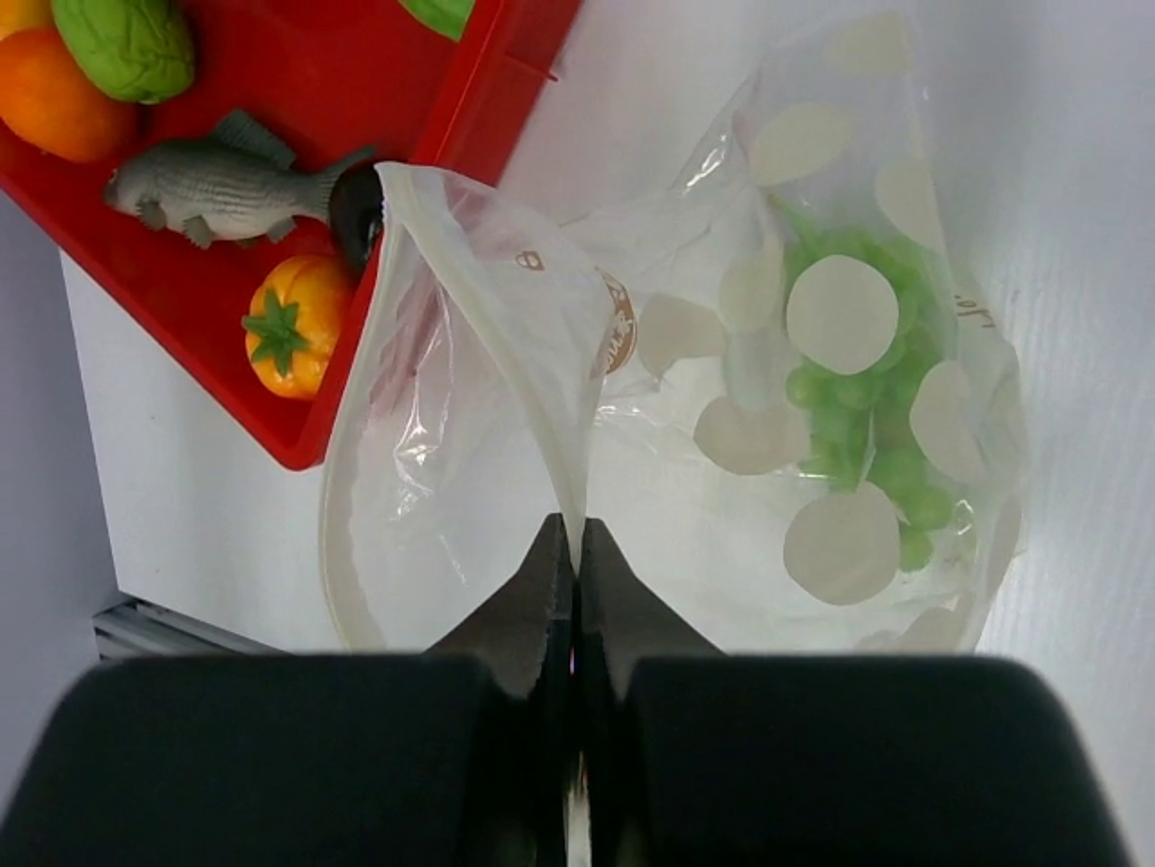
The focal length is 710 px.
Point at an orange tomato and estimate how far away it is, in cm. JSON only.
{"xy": [298, 307], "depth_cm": 36.0}
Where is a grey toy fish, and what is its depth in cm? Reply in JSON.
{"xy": [226, 185], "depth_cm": 41.3}
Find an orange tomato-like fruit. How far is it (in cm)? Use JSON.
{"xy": [55, 109], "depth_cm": 42.4}
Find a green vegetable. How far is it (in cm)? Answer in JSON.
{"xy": [130, 46], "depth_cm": 39.4}
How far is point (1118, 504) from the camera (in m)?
0.27
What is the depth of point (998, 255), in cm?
27.4
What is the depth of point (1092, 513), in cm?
27.9
